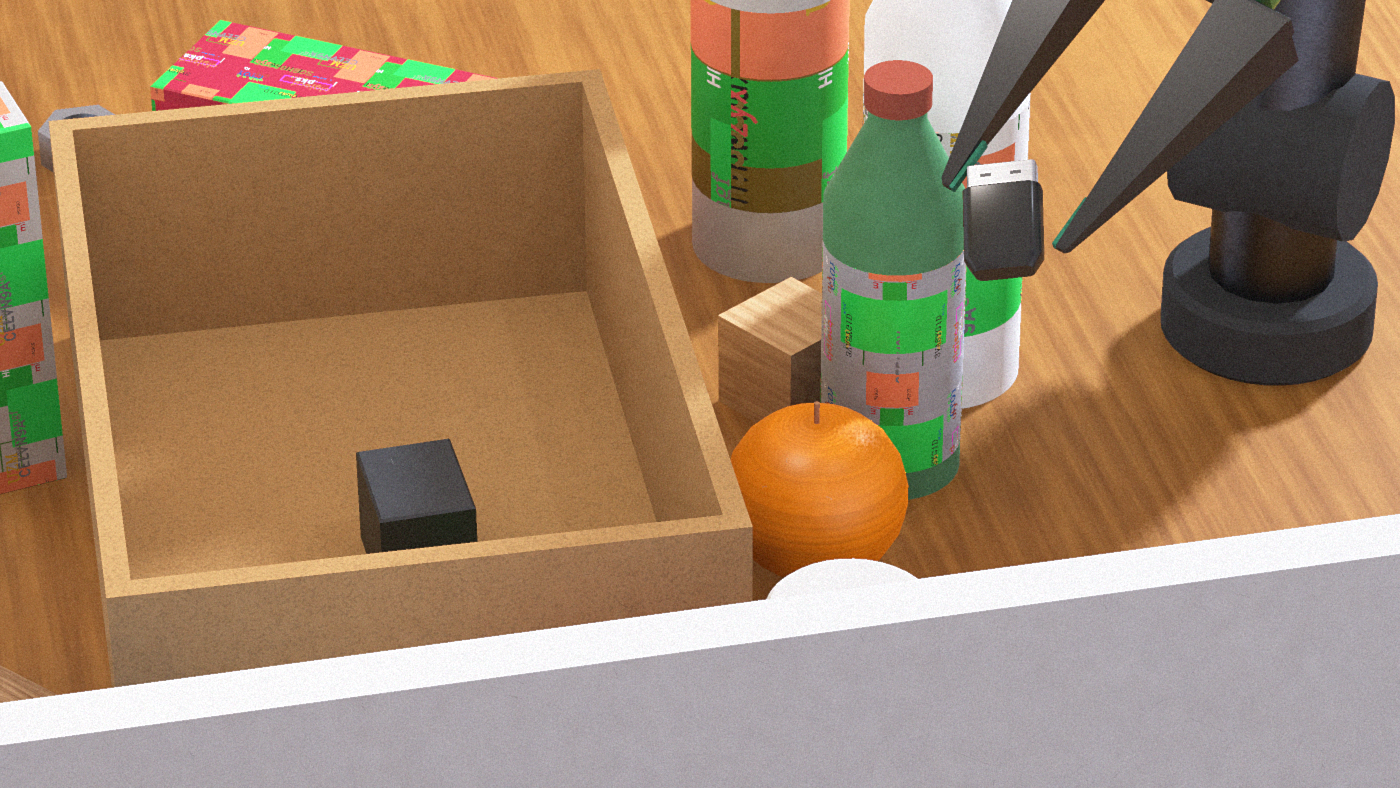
Given the plug located at <1003, 220> and the block located at <771, 350>, the farther one from the lens is the block.
The bottle located at <896, 279> is at a depth of 1.94m.
Comparing the surface at <640, 745> and the surface at <359, 267>, the smaller distance from the camera belongs to the surface at <640, 745>.
In camera coordinates, the surface at <711, 112> has a depth of 2.12m.
Going straight from the block located at <771, 350> to the bottle located at <896, 279> covers 0.11m.
